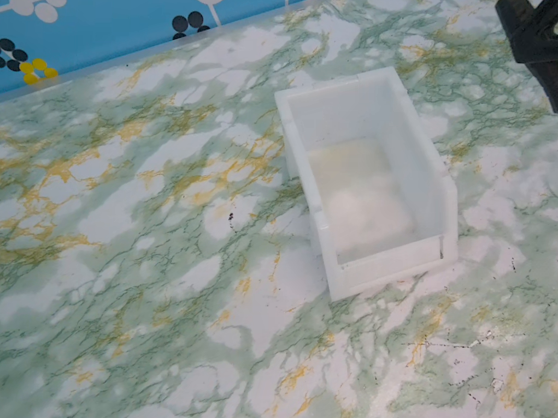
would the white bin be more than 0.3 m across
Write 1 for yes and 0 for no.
0
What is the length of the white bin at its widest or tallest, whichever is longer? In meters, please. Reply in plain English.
Estimated 0.188 m.
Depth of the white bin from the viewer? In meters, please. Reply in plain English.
Approximately 0.412 m.
